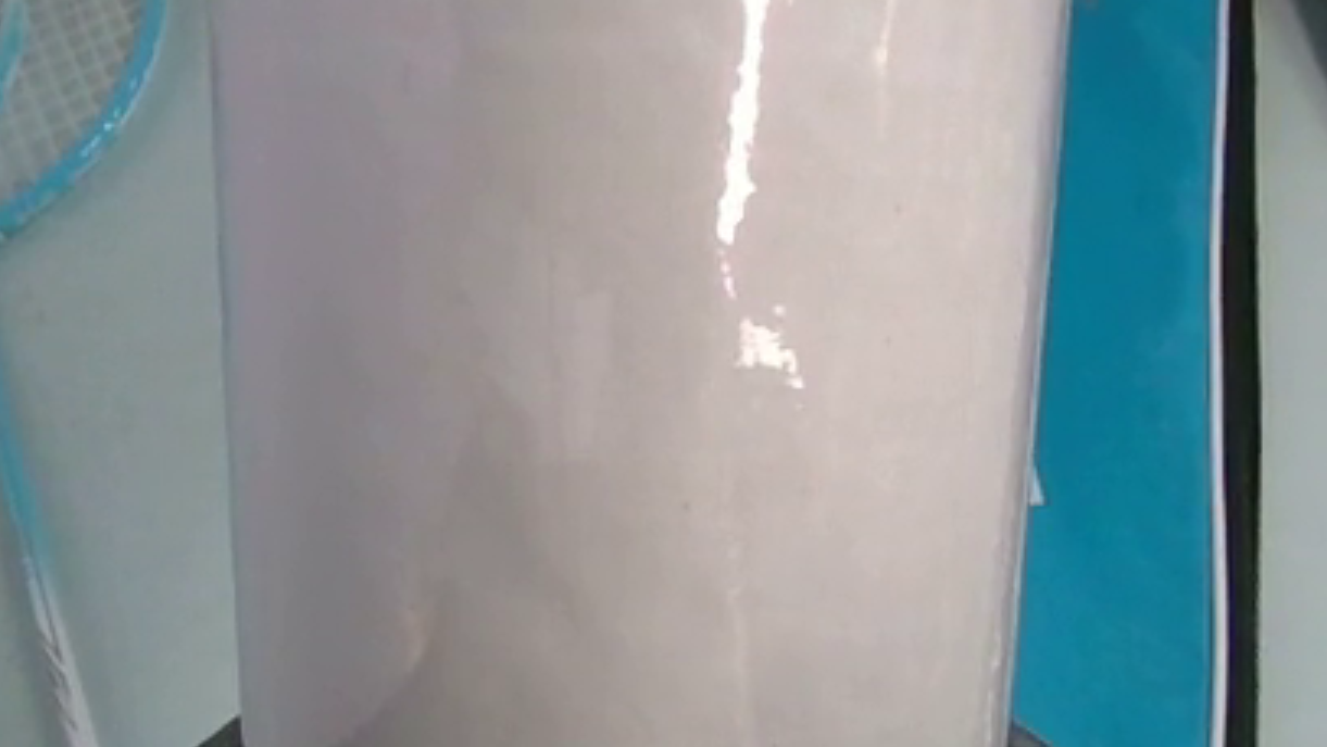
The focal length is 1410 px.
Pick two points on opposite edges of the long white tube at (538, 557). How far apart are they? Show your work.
Actual size ≈ 5.4 cm
Edges: (239, 557), (1015, 557)
Size in pixels = 1015 − 239 = 776 px
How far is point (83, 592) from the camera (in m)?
0.39
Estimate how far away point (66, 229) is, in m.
0.44
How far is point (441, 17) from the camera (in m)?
0.08
